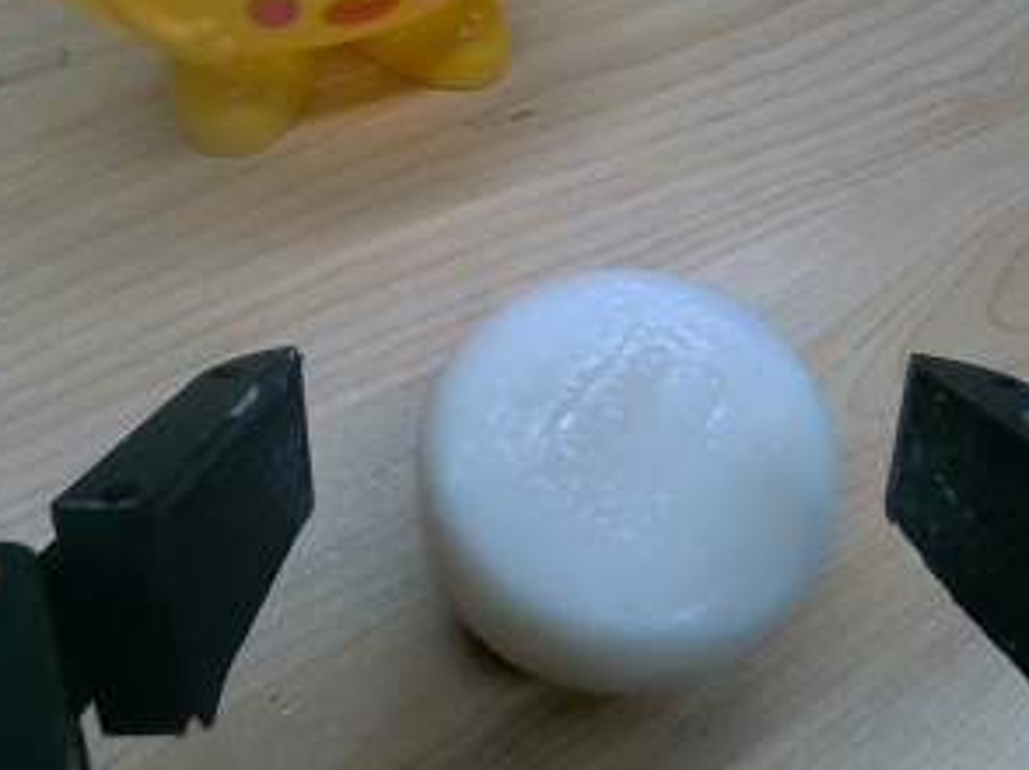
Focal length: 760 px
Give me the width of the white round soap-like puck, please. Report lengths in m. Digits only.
0.061
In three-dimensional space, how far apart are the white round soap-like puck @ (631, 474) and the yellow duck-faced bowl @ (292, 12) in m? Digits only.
0.115
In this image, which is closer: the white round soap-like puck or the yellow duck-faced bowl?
white round soap-like puck
